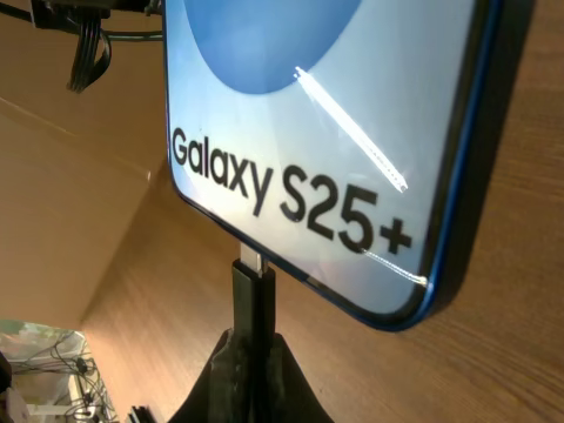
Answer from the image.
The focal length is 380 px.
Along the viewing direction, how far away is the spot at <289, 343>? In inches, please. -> 18.2 in
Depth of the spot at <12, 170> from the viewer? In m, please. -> 0.664 m
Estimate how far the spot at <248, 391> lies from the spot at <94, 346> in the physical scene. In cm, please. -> 82.1 cm
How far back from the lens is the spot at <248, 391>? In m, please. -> 0.078 m
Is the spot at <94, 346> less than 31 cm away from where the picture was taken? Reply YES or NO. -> NO
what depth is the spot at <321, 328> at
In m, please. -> 0.440 m
